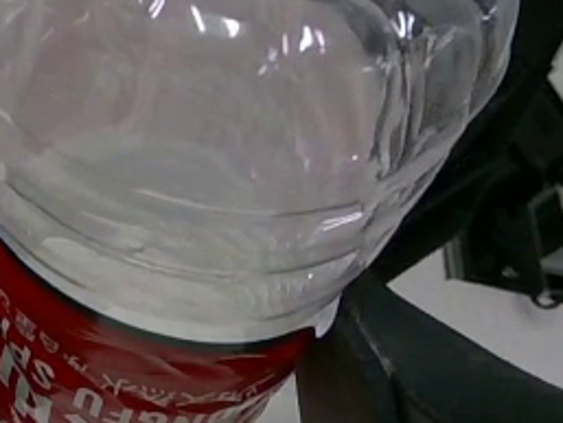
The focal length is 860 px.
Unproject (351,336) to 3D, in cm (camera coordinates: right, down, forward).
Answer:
(0.8, 1.4, 9.8)

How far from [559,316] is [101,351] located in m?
0.67

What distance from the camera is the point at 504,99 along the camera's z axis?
192mm

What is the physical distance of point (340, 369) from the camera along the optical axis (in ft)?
0.33

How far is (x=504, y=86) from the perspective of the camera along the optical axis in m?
0.19

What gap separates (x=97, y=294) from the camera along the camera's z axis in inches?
3.77

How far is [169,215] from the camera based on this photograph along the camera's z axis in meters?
0.09

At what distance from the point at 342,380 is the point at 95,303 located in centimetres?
2.9

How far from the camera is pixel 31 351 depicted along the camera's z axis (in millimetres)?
108

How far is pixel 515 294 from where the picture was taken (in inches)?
28.30

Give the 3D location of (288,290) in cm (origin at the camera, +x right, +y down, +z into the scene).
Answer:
(0.1, 0.9, 9.9)

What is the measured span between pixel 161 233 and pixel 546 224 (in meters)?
0.72

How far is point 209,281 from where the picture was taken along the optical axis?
0.10 m

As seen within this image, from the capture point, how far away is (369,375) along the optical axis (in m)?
0.09

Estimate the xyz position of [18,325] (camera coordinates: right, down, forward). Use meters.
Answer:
(-0.033, 0.014, 0.106)
